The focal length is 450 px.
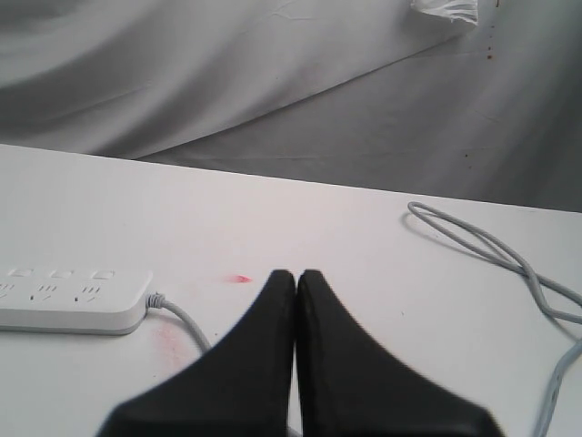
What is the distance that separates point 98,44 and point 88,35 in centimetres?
3.5

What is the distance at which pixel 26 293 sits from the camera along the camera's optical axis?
0.423 metres

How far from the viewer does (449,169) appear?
1.238m

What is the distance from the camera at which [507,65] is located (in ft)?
3.652

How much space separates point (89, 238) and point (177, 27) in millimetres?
814

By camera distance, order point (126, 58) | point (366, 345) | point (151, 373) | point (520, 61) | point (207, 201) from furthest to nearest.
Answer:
point (126, 58), point (520, 61), point (207, 201), point (151, 373), point (366, 345)

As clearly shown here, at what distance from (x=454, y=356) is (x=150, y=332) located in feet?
0.901

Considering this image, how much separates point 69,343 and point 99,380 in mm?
58

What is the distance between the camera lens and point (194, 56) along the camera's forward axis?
1.231 meters

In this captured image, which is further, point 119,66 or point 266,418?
point 119,66

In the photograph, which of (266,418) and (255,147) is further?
(255,147)

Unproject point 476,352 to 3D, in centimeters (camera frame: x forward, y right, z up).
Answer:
(40.3, 16.5, -13.6)

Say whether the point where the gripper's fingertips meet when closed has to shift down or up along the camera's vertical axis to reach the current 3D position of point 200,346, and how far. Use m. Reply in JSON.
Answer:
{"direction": "down", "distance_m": 0.096}

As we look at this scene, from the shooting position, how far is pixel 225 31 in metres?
1.192

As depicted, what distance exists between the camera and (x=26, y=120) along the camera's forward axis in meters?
1.406

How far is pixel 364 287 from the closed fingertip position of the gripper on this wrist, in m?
0.379

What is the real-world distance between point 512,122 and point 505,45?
193 mm

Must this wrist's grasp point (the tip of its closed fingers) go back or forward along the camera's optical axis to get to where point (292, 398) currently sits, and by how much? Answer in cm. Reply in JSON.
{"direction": "forward", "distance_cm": 23.6}

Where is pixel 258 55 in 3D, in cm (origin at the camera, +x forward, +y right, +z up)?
(120.5, -8.5, 38.6)

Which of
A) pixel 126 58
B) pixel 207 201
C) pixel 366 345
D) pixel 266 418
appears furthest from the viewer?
pixel 126 58

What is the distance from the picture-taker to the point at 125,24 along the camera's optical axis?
122.0 centimetres

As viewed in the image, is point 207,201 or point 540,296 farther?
point 207,201

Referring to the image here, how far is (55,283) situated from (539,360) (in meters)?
0.451

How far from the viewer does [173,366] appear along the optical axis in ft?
1.252

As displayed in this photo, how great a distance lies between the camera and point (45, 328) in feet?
1.355

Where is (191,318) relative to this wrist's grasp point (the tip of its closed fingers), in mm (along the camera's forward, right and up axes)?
(315, -97, -80)

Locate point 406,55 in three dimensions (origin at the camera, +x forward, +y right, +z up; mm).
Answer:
(1147, 297, 367)
